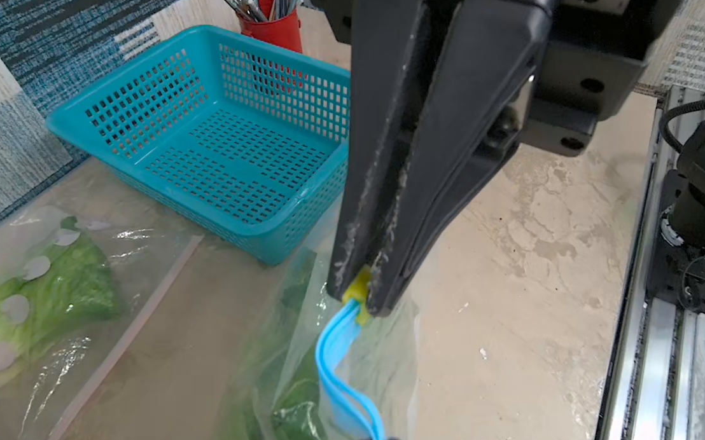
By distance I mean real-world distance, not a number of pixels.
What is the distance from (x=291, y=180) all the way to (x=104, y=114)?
250 mm

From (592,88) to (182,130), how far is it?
0.622m

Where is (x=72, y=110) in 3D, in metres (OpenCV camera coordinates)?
(-0.333, -0.124, 0.536)

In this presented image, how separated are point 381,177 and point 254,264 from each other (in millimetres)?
391

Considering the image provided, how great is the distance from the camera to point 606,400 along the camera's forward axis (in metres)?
0.378

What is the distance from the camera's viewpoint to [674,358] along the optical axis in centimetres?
39.6

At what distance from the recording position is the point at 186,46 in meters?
0.629

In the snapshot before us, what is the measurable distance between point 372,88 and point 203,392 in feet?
1.218

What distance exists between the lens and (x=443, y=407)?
383 mm

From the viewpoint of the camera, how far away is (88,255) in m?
0.429

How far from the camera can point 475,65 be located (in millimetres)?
106

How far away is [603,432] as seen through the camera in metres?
0.363

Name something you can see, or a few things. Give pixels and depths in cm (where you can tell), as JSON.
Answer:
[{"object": "blue zip strip", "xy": [325, 359]}, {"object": "yellow slider", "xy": [356, 296], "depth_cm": 12.7}]

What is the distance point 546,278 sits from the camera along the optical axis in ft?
1.487

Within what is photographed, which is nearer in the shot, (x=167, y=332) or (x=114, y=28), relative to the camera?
(x=167, y=332)

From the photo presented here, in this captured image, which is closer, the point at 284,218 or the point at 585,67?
the point at 585,67

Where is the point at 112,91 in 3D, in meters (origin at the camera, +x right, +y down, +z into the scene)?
(-0.306, -0.155, 0.571)
